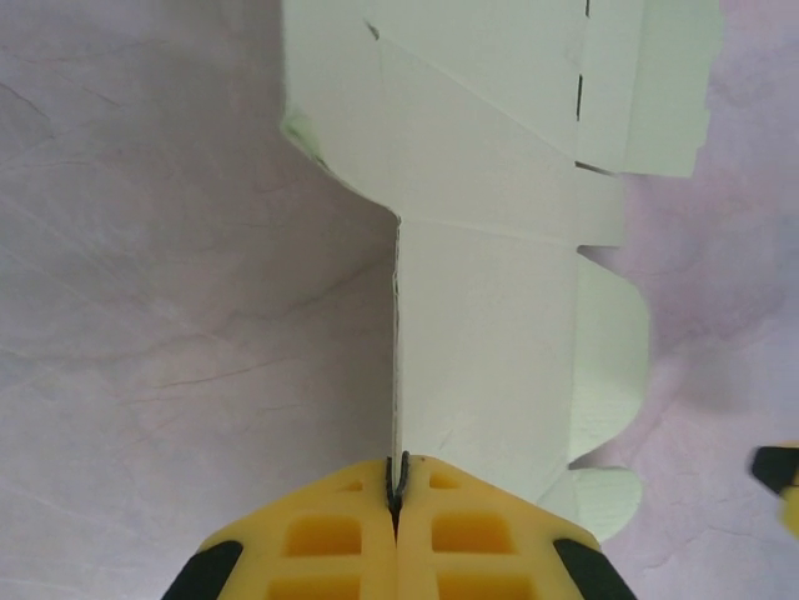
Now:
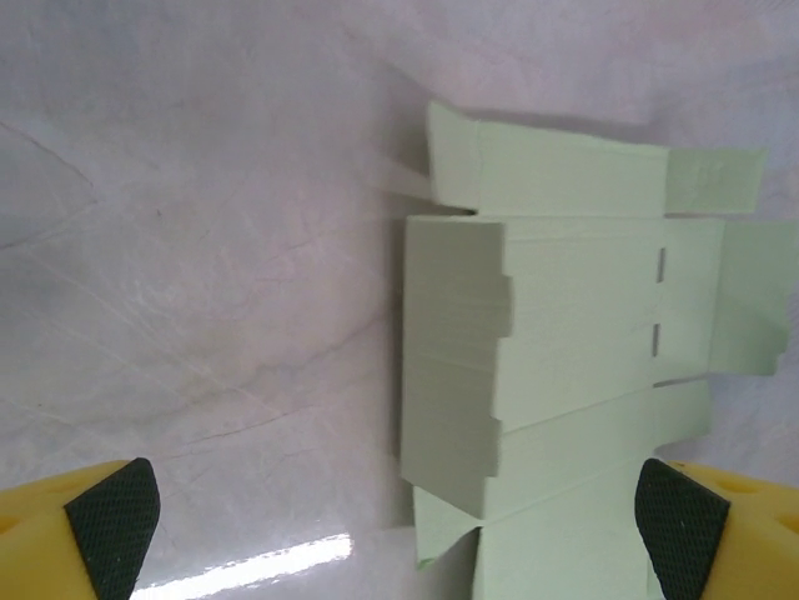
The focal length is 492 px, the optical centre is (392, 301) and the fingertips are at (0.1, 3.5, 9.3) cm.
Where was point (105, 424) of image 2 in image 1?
[65, 361]
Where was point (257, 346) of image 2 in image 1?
[229, 292]
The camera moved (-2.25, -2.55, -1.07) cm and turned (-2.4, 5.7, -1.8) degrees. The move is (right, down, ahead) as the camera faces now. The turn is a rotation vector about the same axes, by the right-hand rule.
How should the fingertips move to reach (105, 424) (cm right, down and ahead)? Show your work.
In image 1: (65, 361)
Lens distortion: small
With the camera's turn undone = (65, 361) rotated by (2.4, -5.7, 1.8) degrees = (-11, 332)
Disparity in x = -11 - 105 = -116 px
Pixels from centre = -11 - 392 = -403 px
Depth = (focal length * move right - pixels from centre * move ahead) / disparity = (492 * (-2.25) - (-403) * (-1.07)) / (-116) = (-1107 - 431.21) / (-116) = -1538.21 / (-116) = 13.3 cm
Right of the camera ≈ -7.9 cm
Down from the camera ≈ 3.4 cm
Offset = (right, down, depth) - fingertips = (-7.9, 3.4, 13.3) - (0.1, 3.5, 9.3) = (-8.0, -0.1, 4.0) cm
Is that point where the fingertips would close? no
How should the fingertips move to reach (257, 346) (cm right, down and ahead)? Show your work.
In image 1: (229, 292)
Lens distortion: small
With the camera's turn undone = (229, 292) rotated by (2.4, -5.7, 1.8) degrees = (173, 264)
Disparity in x = 173 - 257 = -84 px
Pixels from centre = 173 - 392 = -219 px
Depth = (focal length * move right - pixels from centre * move ahead) / disparity = (492 * (-2.25) - (-219) * (-1.07)) / (-84) = (-1107 - 234.33) / (-84) = -1341.33 / (-84) = 16.0 cm
Right of the camera = (x - centre x) * depth / focal length = (257 - 392) * 16.0 / 492 = -4.4 cm
Down from the camera = (y - centre y) * depth / focal length = (346 - 301) * 16.0 / 492 = 1.5 cm
Offset = (right, down, depth) - fingertips = (-4.4, 1.5, 16.0) - (0.1, 3.5, 9.3) = (-4.5, -2.0, 6.7) cm
Is that point where the fingertips would close? no
